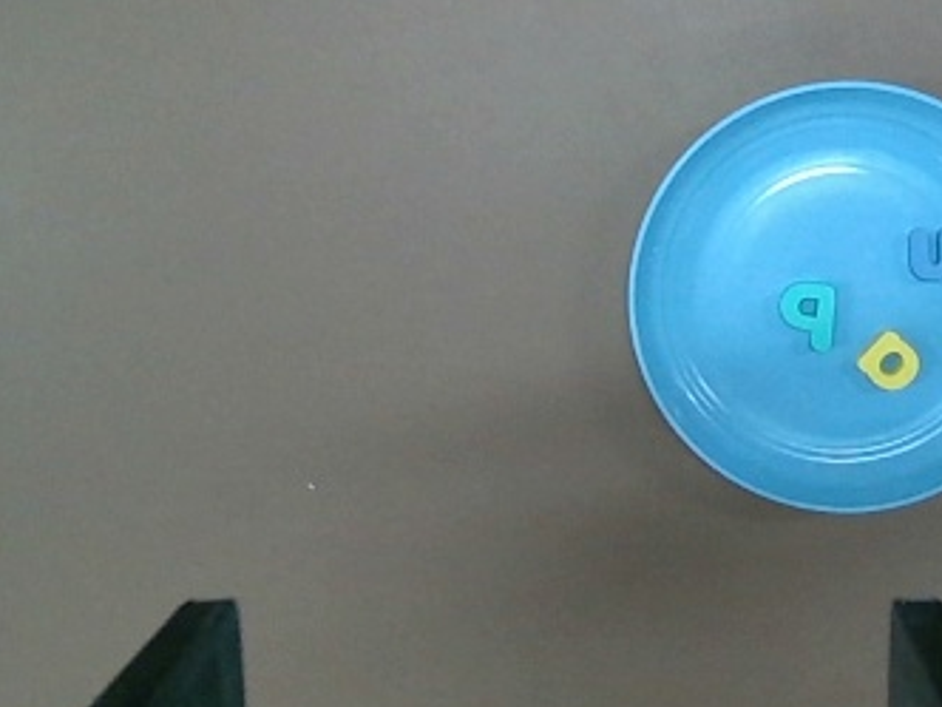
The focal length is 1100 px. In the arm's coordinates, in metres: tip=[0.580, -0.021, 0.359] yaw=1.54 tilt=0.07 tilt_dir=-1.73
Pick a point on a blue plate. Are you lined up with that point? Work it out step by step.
Blue plate: at (846, 268)
Where the gripper would land: (673, 280)
Gap right in the image: about 0.081 m
Gap up in the image: about 0.004 m
Image right, in the arm's axes = (cos(yaw), sin(yaw)) = (cos(1.54), sin(1.54)) = (0.031, 1.000)
Image up, in the arm's axes = (-sin(yaw), cos(yaw)) = (-1.000, 0.031)
Move = gap right * image right + gap up * image up = 0.081 * (0.031, 1.000) + 0.004 * (-1.000, 0.031) = (-0.001, 0.081) m
Goal = tip + move = (0.580, -0.021) + (-0.001, 0.081) = (0.579, 0.060) m
Distance to move = sqrt((-0.001)^2 + 0.081^2) = 0.081 m
Lined up (within 0.02 m)? 0.081 >= 0.02, so no
